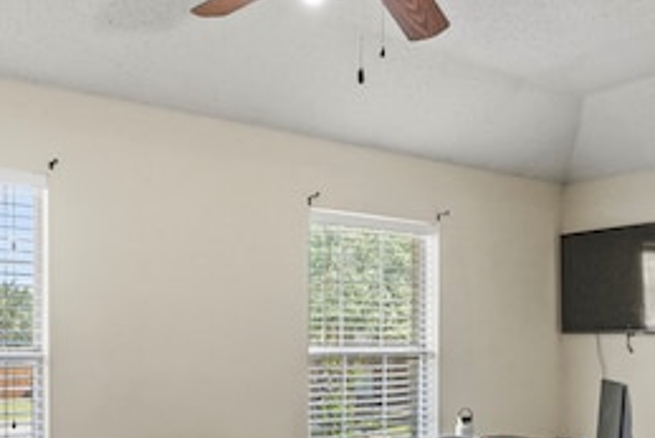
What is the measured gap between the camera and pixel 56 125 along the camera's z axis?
3.40 m

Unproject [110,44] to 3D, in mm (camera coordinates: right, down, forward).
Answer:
(-870, -678, 3266)

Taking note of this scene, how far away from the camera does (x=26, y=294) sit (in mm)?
3272

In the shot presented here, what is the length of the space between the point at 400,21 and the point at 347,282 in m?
1.99

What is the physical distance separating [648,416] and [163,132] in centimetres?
313

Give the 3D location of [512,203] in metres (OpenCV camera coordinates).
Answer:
(1.16, -0.08, 4.86)

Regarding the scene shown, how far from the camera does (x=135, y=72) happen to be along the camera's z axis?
11.3ft

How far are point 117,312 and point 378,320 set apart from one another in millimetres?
1528

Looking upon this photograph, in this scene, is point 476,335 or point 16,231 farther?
point 476,335

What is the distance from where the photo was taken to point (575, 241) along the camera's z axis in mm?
4914

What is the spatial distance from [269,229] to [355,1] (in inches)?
47.0

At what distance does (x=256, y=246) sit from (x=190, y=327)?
54 centimetres

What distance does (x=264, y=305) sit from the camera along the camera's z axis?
150 inches

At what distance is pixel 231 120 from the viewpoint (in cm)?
385

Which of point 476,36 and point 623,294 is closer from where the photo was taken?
point 476,36

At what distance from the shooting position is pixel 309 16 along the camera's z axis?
133 inches

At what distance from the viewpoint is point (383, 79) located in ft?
12.7

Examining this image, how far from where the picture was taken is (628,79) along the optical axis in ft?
13.2

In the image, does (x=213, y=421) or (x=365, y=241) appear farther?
(x=365, y=241)

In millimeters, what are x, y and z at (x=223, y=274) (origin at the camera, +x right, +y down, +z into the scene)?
(-497, 281, 3717)

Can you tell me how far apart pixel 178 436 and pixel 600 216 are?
2.97m
